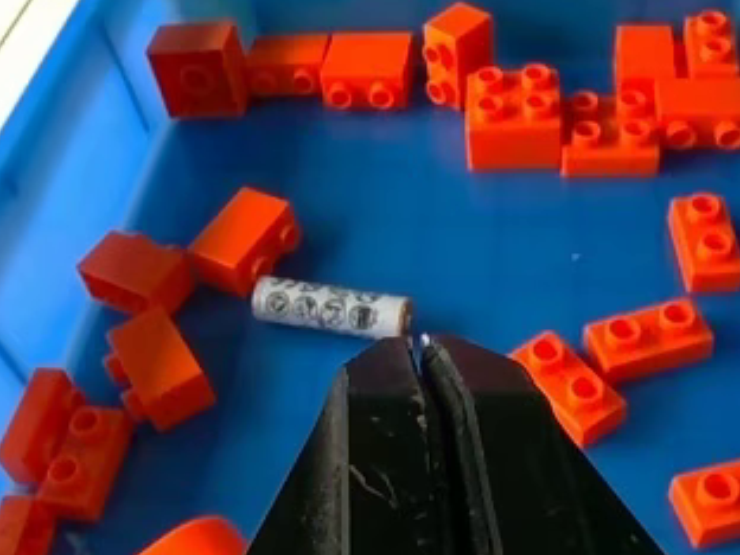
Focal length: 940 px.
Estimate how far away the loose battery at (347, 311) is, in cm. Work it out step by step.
Real size ≈ 4.8 cm
Edges: (251, 297), (411, 321)
Size in pixels = √((411 − 251)² + (321 − 297)²) = 162 px
Distance = focal length × real size ÷ size in pixels = 940 × 4.8 ÷ 162 = 27.9 cm
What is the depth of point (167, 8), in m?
0.333
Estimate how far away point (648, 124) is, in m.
0.284
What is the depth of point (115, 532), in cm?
24.1
